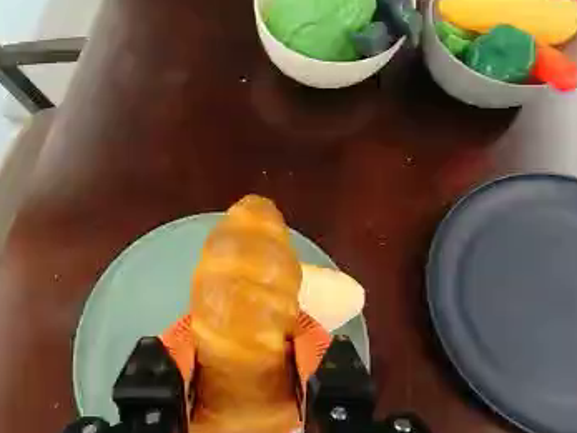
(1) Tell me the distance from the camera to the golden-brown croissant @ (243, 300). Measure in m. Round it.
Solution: 0.15m, roughly.
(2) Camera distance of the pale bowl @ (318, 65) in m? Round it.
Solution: The pale bowl @ (318, 65) sits about 0.41m away.
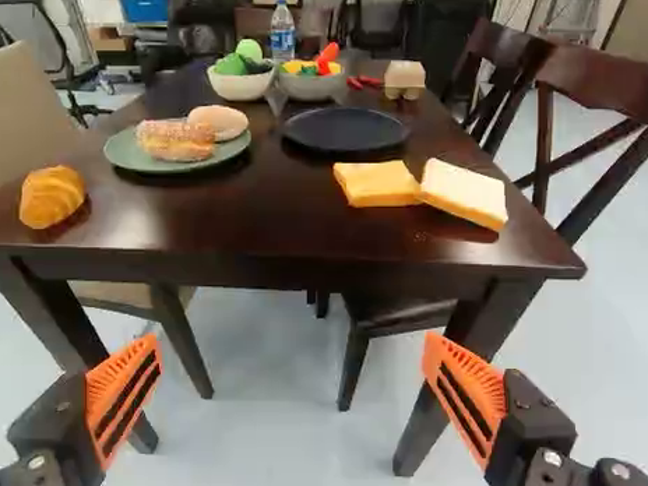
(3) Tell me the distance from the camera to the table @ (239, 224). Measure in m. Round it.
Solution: 0.42m, roughly.
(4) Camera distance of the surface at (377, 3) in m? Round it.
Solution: The surface at (377, 3) sits about 3.33m away.
